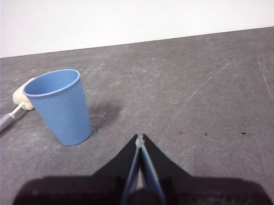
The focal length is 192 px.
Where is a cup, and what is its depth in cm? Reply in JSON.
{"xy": [60, 107], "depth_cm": 27.0}
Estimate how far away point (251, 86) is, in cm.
37.6
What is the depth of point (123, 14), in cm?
69.7
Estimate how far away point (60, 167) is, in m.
0.28
